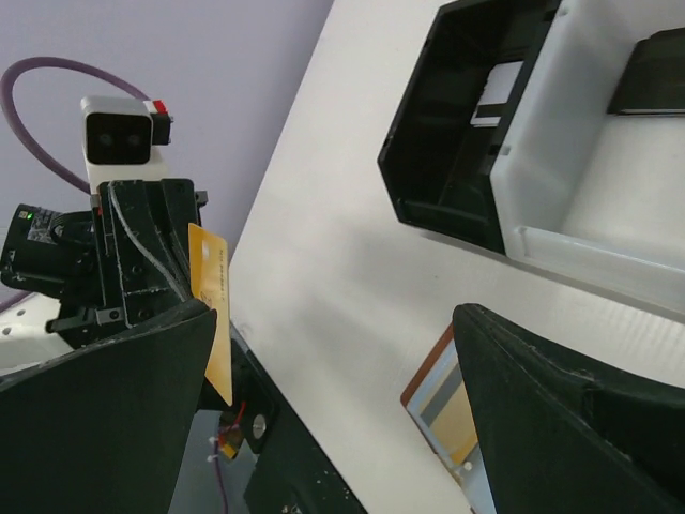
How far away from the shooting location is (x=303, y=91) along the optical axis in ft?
2.388

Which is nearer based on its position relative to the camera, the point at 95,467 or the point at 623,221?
the point at 95,467

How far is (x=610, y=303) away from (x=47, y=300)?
1.507ft

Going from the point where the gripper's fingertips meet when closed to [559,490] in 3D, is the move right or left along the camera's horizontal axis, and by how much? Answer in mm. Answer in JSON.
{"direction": "right", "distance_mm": 44}

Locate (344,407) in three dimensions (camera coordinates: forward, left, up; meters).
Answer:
(0.418, -0.004, -0.153)

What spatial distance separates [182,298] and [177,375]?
131 mm

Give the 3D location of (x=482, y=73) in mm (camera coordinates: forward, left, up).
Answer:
(380, -130, 164)

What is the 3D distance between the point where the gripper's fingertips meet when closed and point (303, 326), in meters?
0.378

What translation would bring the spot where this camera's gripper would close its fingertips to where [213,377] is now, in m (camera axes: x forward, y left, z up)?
(0.073, 0.065, -0.047)

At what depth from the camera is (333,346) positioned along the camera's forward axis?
0.459 metres

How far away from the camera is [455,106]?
375 mm

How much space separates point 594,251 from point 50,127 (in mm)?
739

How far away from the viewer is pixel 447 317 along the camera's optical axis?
0.349 m

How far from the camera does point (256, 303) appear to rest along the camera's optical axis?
638 mm

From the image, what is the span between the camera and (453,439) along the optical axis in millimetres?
304

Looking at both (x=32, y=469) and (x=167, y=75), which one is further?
(x=167, y=75)

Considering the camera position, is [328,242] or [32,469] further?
[328,242]

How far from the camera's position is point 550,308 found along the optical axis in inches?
11.18

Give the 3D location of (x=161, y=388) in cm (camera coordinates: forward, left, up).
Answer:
(10.4, 4.4, -3.3)

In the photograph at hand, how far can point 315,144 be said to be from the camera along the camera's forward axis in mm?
632

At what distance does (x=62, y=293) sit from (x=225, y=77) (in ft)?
1.765

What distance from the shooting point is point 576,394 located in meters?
0.072

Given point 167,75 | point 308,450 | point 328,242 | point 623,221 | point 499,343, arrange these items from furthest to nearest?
point 167,75 > point 328,242 > point 308,450 > point 623,221 > point 499,343

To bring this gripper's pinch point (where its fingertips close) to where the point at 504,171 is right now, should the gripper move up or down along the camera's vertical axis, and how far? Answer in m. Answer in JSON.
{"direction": "up", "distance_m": 0.068}

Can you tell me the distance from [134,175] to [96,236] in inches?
2.02

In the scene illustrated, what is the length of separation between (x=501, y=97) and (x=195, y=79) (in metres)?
0.556

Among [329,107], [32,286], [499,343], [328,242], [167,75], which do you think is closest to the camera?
[499,343]
